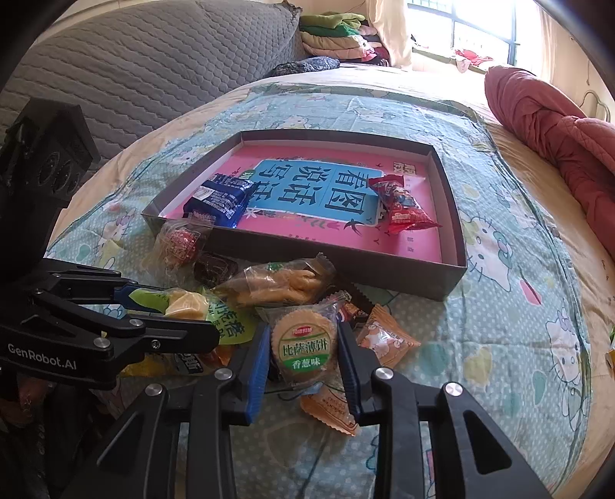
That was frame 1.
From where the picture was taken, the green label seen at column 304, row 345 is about 0.108 m away.
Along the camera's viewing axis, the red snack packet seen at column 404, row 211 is 0.158 m out.
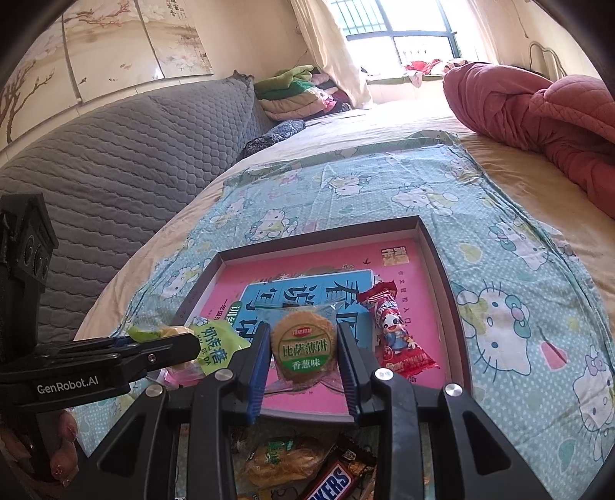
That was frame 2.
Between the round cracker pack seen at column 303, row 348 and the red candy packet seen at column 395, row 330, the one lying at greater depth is the red candy packet.
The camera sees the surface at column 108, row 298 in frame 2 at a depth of 0.433 m.
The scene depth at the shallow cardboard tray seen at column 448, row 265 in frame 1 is 0.133 m.
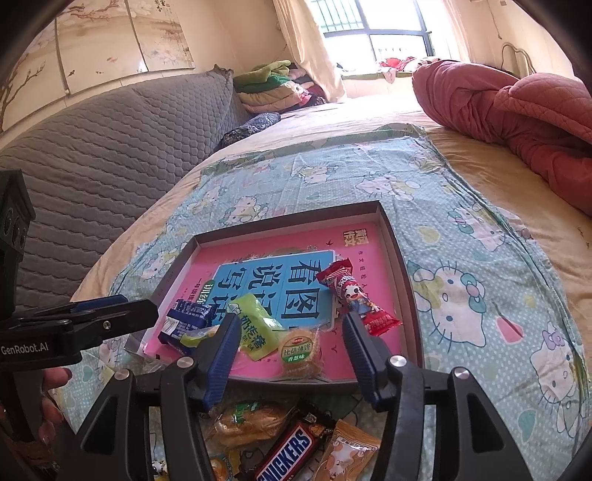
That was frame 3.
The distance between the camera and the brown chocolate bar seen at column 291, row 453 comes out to 0.112 m.
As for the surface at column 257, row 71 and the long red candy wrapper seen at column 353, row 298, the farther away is the surface at column 257, row 71.
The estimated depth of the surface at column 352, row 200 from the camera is 0.357 m.
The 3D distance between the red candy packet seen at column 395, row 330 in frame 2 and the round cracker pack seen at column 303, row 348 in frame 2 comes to 0.076 m.
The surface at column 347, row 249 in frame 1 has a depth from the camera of 0.150 m.
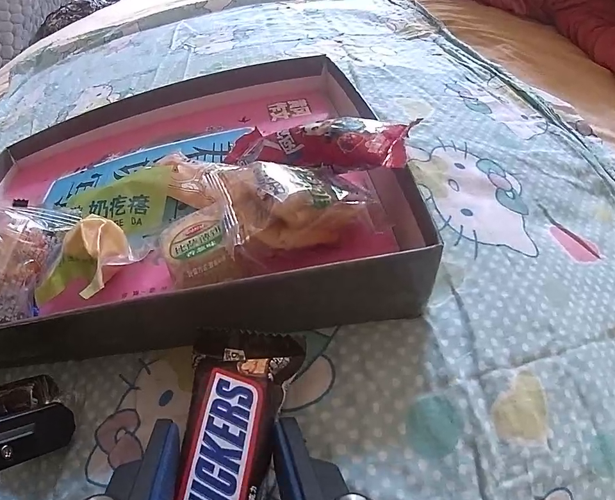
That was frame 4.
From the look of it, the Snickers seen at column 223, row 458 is 0.099 m from the camera.
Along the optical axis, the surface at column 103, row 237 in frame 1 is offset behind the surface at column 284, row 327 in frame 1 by 0.124 m.
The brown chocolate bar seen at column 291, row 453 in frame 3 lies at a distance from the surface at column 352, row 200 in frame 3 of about 0.349 m.
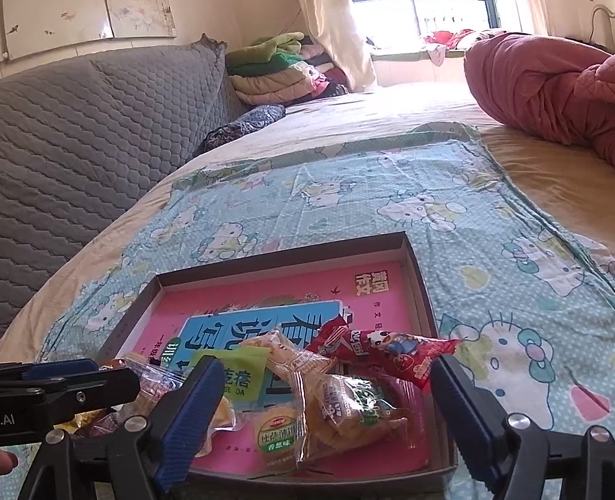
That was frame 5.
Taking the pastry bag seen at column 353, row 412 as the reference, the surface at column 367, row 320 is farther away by 0.106 m.
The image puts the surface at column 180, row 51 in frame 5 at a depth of 1.240 m.
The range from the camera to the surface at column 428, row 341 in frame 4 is 0.150 m.
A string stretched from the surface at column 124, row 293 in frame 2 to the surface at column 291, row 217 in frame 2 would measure 0.418 m.
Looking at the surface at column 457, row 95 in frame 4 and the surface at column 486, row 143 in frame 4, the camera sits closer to the surface at column 486, row 143 in frame 4.
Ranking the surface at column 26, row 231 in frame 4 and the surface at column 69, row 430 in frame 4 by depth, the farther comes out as the surface at column 26, row 231 in frame 4.
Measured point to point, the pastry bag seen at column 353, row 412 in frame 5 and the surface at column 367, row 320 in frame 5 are 0.112 m apart.
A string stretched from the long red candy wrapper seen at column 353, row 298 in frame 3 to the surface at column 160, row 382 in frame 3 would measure 0.141 m.
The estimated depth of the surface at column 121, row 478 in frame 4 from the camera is 0.073 m.
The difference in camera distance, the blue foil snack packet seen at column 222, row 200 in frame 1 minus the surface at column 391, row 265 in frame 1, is 0.063 m.
